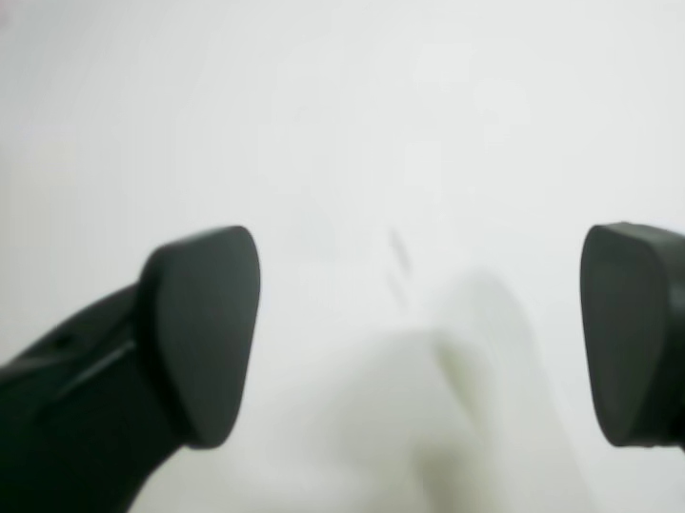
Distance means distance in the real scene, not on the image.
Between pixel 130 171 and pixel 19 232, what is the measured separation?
0.046 metres

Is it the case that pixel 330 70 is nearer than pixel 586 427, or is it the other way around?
pixel 586 427

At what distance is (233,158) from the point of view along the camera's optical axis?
202 millimetres

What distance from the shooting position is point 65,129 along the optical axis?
0.237 metres

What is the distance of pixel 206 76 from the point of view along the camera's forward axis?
229 mm

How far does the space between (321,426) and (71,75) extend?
201 mm

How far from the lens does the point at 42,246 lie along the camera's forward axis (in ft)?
0.681

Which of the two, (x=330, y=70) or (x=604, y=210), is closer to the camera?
(x=604, y=210)

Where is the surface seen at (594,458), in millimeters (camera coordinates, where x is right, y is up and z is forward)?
(63, -51, 118)

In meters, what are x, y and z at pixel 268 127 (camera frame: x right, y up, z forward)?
(-0.026, 0.048, 0.205)

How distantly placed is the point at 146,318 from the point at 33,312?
0.140 meters

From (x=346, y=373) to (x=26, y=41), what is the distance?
0.240 metres

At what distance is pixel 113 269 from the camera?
19.3cm

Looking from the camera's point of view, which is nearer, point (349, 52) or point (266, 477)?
point (266, 477)

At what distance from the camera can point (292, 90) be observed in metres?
0.210

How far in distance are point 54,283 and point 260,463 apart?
0.338 ft

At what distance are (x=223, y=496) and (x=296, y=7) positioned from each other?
7.73 inches

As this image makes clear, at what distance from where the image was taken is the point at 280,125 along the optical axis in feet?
0.667

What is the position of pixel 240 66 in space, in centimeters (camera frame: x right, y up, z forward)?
(-4.0, 7.7, 22.6)

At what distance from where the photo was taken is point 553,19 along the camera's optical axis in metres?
0.193

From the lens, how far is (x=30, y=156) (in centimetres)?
23.5
